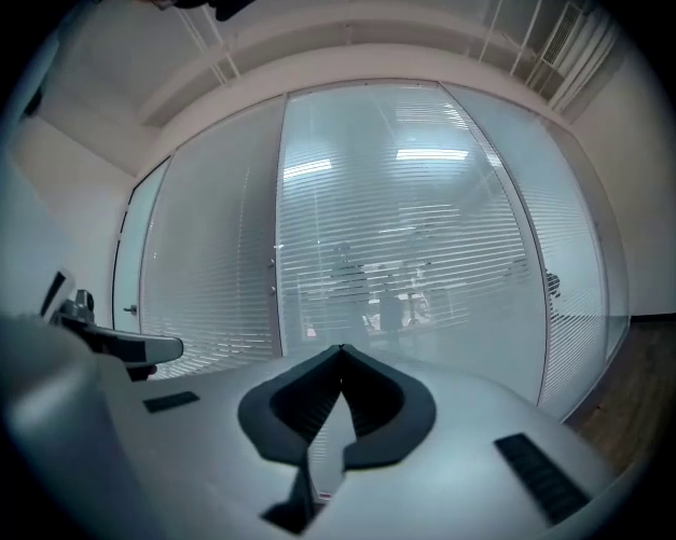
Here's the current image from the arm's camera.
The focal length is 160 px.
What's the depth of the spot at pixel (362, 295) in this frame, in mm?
The spot at pixel (362, 295) sits about 543 mm away.
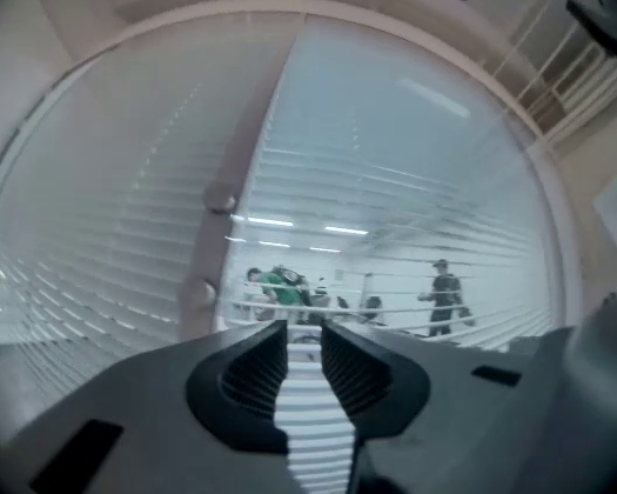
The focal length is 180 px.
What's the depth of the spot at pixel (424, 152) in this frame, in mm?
The spot at pixel (424, 152) sits about 279 mm away.
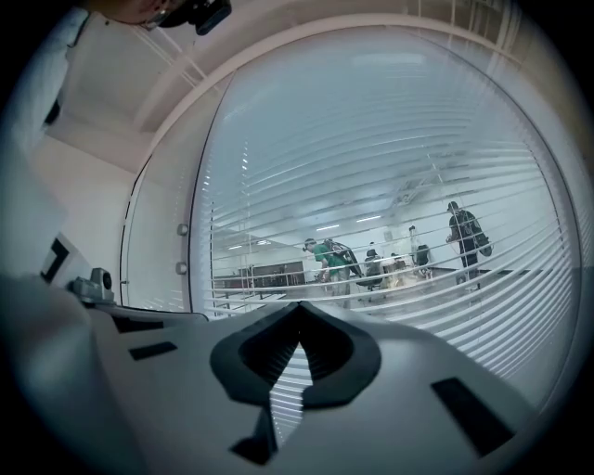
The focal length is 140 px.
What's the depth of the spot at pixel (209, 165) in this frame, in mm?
The spot at pixel (209, 165) sits about 347 mm away.
